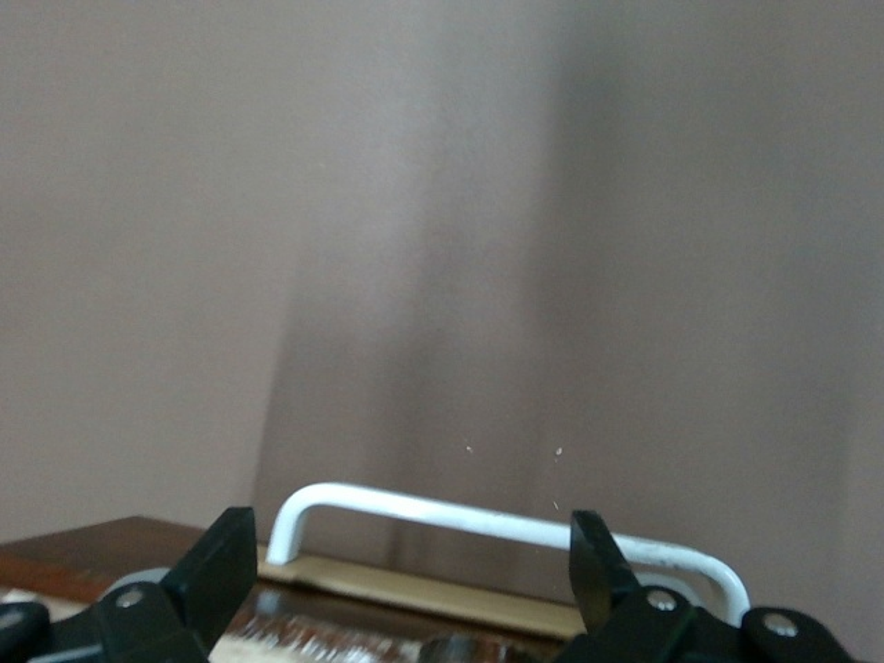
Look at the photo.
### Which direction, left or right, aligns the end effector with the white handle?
Left for the white handle.

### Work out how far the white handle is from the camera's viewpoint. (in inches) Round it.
Estimated at 10 in.

